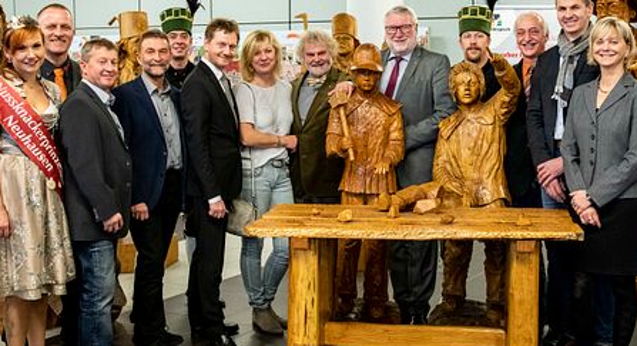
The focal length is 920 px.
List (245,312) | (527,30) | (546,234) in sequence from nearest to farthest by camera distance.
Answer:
(546,234) → (527,30) → (245,312)

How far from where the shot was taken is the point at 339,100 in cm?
469

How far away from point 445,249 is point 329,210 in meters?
0.76

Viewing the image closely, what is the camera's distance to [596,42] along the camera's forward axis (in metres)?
3.92

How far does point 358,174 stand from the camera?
15.5 feet

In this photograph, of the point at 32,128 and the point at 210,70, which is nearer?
the point at 32,128

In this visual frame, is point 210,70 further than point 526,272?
Yes

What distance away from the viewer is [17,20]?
4.75 meters

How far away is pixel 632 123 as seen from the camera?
12.7 feet

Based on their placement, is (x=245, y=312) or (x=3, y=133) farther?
(x=245, y=312)

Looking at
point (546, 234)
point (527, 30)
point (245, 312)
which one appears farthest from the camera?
point (245, 312)

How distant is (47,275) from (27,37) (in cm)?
103

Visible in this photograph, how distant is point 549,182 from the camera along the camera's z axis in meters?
4.34

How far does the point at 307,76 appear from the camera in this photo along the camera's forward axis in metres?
5.20

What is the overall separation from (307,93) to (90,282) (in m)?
1.61

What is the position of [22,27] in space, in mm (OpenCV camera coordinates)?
(-1247, -612, 4012)

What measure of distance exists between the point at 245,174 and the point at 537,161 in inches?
62.0

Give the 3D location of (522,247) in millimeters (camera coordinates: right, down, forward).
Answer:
(882, 321, 3920)

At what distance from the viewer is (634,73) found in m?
4.42

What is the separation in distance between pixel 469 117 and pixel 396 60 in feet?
1.93

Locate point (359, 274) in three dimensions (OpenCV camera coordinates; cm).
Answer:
(32, 79, 712)

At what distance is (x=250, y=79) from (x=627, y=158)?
6.93ft

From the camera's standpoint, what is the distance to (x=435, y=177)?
4594 mm
